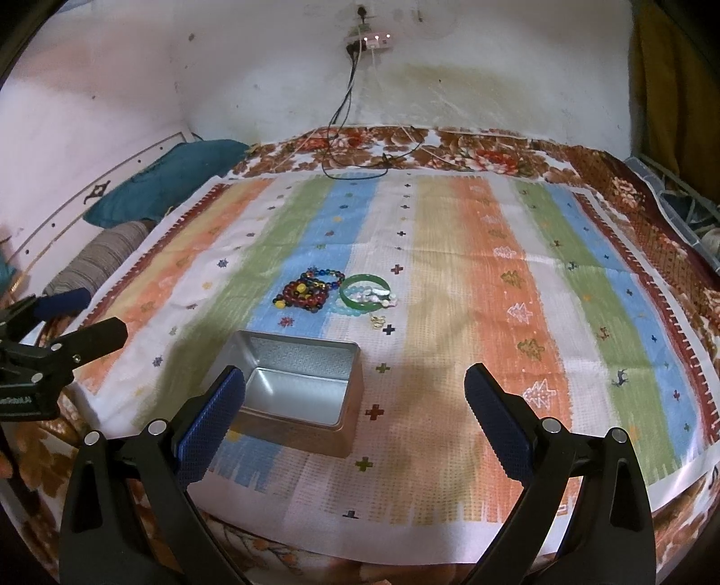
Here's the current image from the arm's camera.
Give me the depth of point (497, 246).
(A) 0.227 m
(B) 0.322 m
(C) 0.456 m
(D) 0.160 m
C
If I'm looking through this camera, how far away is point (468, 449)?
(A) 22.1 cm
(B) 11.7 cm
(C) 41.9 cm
A
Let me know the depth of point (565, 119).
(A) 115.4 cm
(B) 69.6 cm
B
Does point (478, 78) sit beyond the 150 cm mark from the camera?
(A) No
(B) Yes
A
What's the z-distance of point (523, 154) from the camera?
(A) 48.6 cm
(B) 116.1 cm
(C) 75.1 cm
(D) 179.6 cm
C
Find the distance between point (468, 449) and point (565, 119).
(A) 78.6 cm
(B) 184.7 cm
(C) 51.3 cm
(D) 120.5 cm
D
